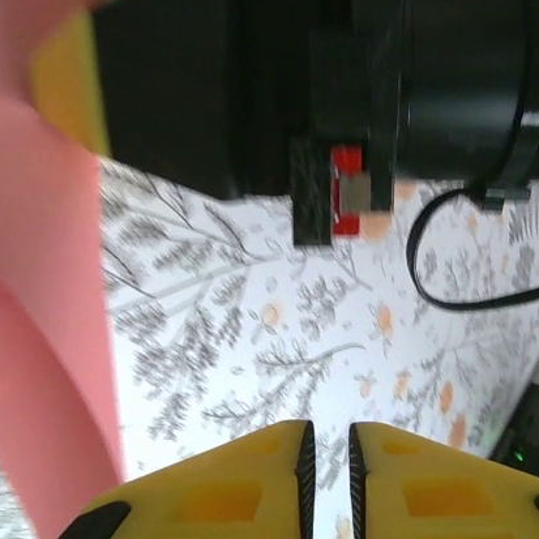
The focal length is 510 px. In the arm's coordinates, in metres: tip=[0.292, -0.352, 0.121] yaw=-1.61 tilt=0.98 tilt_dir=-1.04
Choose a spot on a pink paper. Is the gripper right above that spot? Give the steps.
Pink paper: at (18, 282)
Spot straight below the gripper: (74, 374)
Offset right in the picture ~ -0.016 m
Offset up in the picture ~ 0.029 m
Picture right, in the arm's axes = (cos(yaw), sin(yaw)) = (cos(-1.61), sin(-1.61)) = (-0.039, -0.999)
Picture up, in the arm's axes = (-sin(yaw), cos(yaw)) = (0.999, -0.039)
Move = offset right * picture right + offset up * picture up = -0.016 * (-0.039, -0.999) + 0.029 * (0.999, -0.039) = (0.030, 0.015) m
Goal = tip + move = (0.292, -0.352) + (0.030, 0.015) = (0.322, -0.337) m
Length of the move = sqrt(0.030**2 + 0.015**2) = 0.034 m
Lined up (within 0.02 m)? 0.034 >= 0.02, so no
